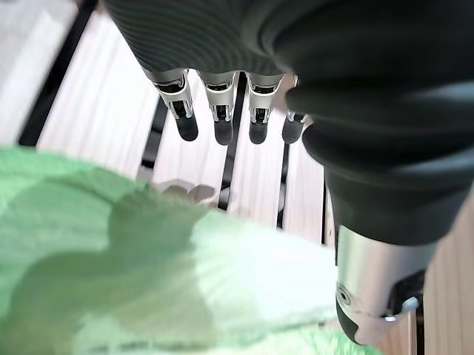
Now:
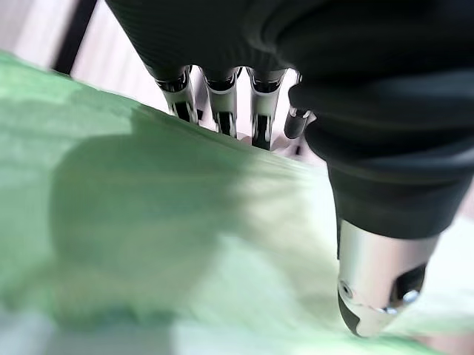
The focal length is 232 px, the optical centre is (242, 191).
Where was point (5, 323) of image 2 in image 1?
out of view
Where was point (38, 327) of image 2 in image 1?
out of view
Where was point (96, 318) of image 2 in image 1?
out of view
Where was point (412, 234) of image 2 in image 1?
on the gripper
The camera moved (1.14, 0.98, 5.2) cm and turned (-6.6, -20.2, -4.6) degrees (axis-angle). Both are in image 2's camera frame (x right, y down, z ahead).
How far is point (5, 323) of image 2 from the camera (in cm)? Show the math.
Match in image 1: out of view, so can't triangulate
Estimated depth ≈ 9.4 cm
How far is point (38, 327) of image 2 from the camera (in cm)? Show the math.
Match in image 1: out of view, so can't triangulate
Estimated depth ≈ 9.7 cm
